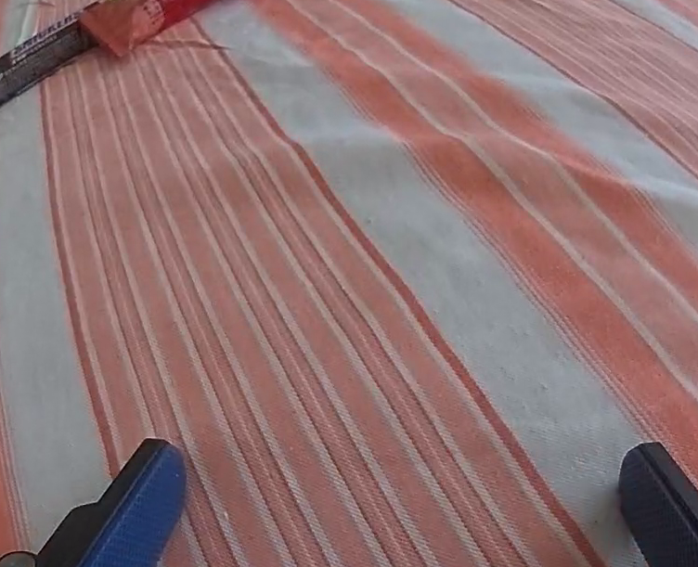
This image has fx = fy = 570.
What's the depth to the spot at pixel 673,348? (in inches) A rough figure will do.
5 in
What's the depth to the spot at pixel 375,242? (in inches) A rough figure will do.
6 in
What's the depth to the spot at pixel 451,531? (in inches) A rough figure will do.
4 in
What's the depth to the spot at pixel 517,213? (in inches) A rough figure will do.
6 in
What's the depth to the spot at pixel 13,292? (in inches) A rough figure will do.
6 in
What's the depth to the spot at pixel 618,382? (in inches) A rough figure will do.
5 in
